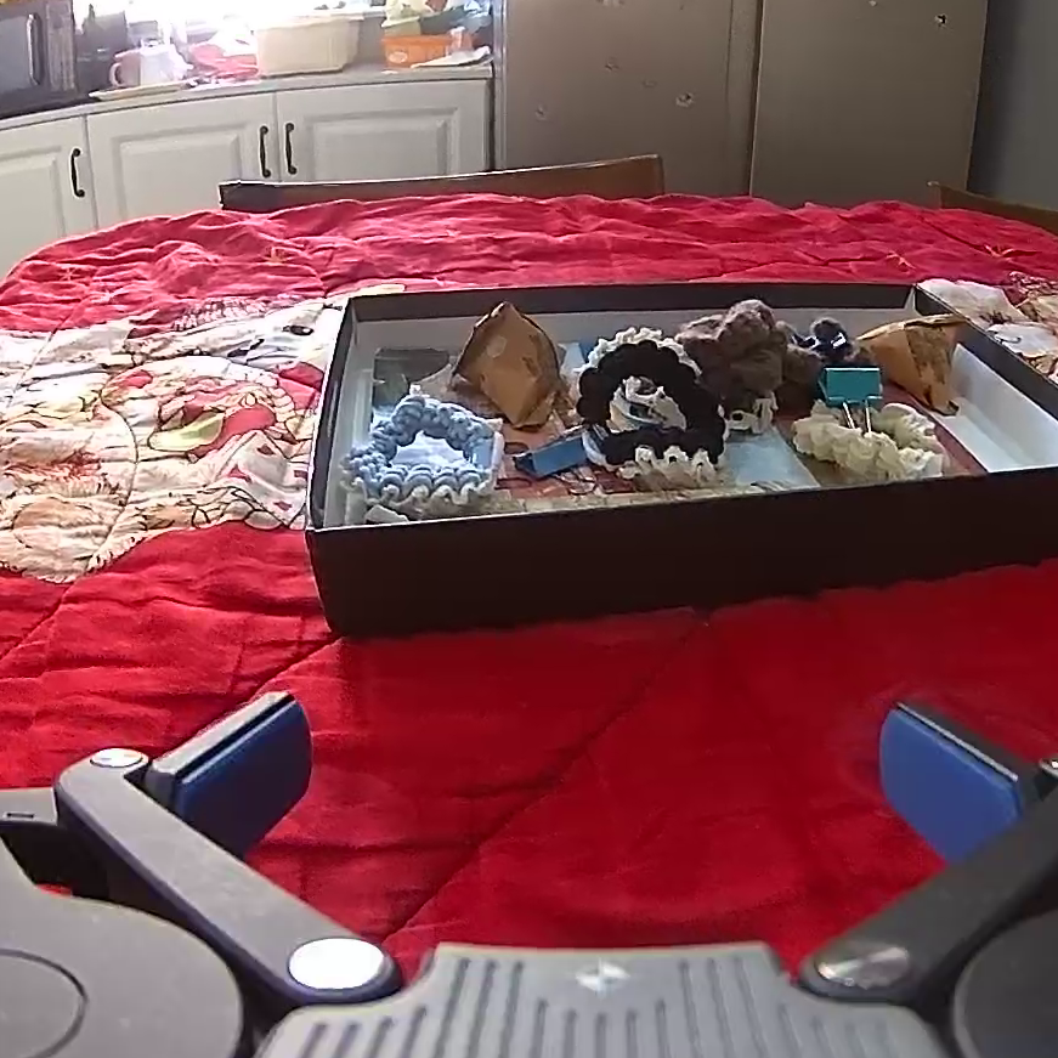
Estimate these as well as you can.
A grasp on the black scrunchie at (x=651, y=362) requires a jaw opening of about 6 centimeters.
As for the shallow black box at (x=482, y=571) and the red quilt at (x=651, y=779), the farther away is the shallow black box.
